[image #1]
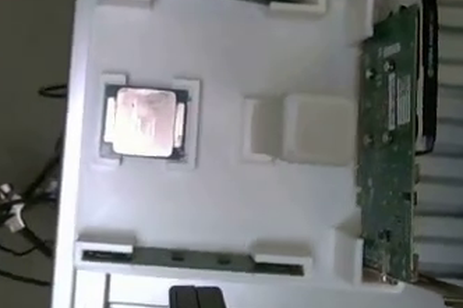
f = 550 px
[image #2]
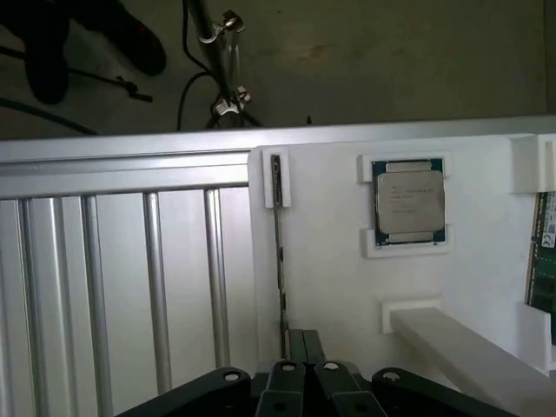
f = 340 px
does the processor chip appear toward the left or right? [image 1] left
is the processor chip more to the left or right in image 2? right
